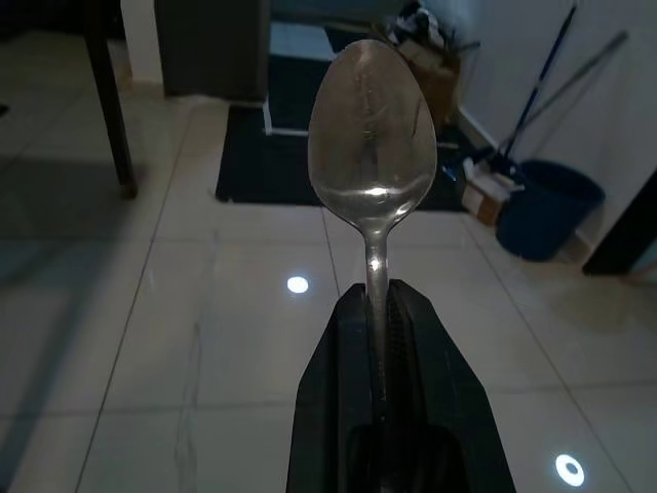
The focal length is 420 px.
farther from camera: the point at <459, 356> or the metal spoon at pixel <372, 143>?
The metal spoon at pixel <372, 143>
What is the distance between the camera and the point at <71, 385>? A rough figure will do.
873 millimeters
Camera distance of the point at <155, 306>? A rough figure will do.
1045 millimeters
